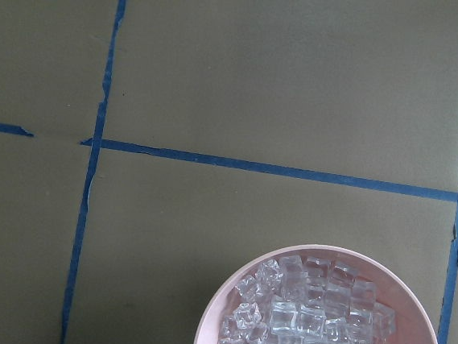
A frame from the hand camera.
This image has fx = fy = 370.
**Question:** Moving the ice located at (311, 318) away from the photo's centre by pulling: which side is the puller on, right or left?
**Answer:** Right.

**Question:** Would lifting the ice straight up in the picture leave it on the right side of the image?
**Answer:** Yes.

